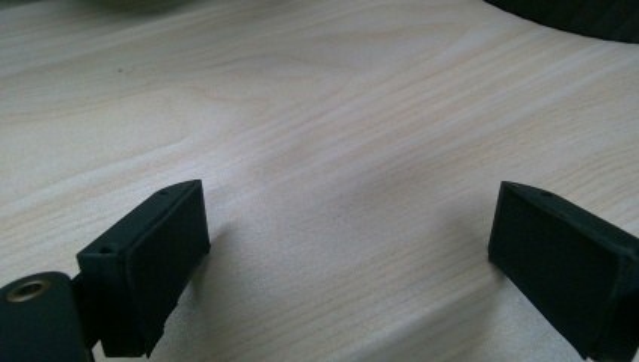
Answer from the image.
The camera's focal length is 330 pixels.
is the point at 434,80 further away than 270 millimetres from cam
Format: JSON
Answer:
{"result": false}
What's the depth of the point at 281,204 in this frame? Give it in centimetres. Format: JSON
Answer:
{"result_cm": 10.7}
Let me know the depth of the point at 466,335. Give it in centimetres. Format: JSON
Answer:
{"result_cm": 8.9}
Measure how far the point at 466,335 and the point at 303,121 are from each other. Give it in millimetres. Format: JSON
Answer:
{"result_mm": 86}
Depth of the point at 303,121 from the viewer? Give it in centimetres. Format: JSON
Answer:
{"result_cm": 12.2}
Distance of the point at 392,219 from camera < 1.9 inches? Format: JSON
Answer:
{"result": false}
